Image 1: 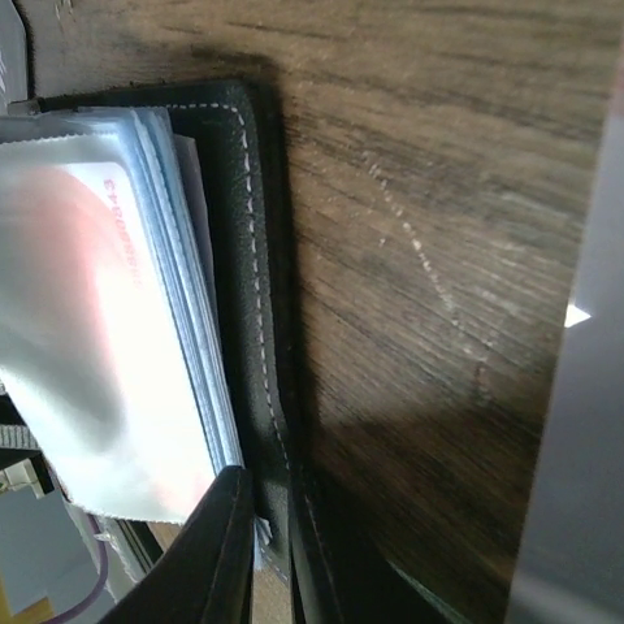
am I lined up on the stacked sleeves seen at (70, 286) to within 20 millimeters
No
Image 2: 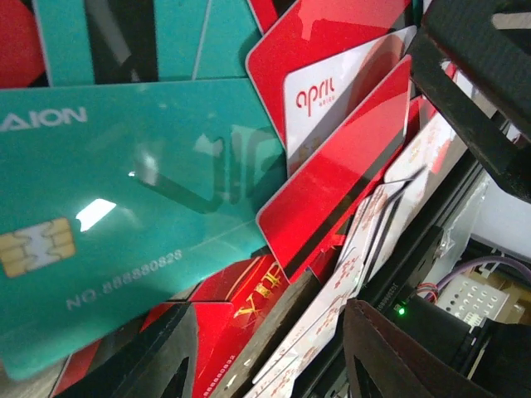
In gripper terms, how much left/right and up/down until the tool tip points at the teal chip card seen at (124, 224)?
Left: 33 millimeters and up: 37 millimeters
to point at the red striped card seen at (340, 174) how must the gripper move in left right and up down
Right: 26 millimeters and up: 29 millimeters
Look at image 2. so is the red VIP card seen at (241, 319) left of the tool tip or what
Yes
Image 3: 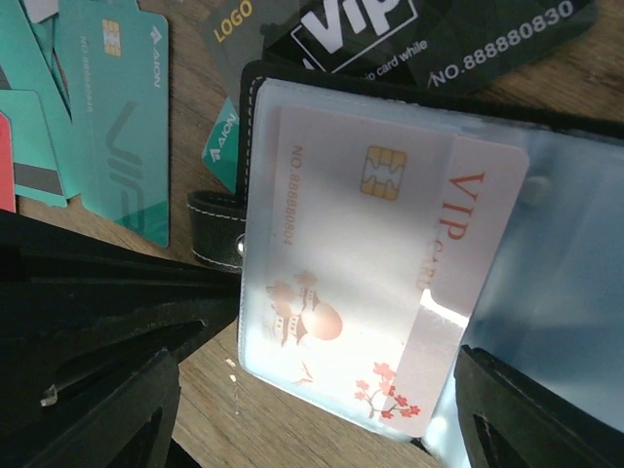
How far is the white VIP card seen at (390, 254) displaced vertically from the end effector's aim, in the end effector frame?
Up: 28 millimeters
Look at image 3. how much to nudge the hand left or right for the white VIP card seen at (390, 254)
Right: 18 millimeters
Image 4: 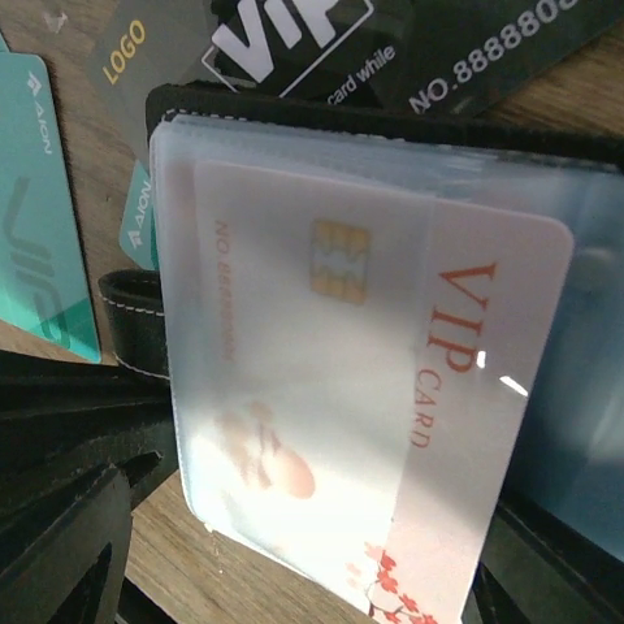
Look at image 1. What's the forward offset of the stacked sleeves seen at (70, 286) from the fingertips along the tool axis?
18 millimeters
